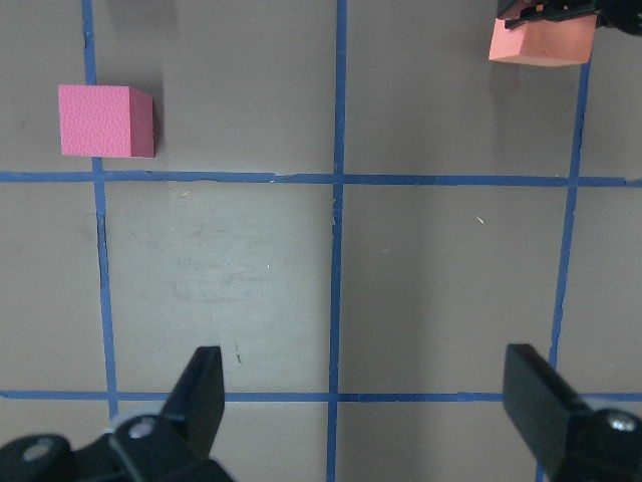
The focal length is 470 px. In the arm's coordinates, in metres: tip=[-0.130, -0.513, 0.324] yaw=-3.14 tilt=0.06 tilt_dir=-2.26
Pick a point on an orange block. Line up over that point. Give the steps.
Orange block: at (545, 44)
Where the gripper would land: (334, 227)
Error right in the image ≈ 0.176 m
Error up in the image ≈ 0.162 m
Image right, in the arm's axes = (cos(yaw), sin(yaw)) = (cos(-3.14), sin(-3.14)) = (-1.000, -0.002)
Image up, in the arm's axes = (-sin(yaw), cos(yaw)) = (0.002, -1.000)
Move = error right × image right + error up × image up = 0.176 × (-1.000, -0.002) + 0.162 × (0.002, -1.000) = (-0.176, -0.162) m
Goal = tip + move = (-0.130, -0.513) + (-0.176, -0.162) = (-0.306, -0.675) m
Length of the move = √((-0.176)² + (-0.162)²) = 0.239 m
Lined up already (within 0.02 m)? 0.239 ≥ 0.02, so no
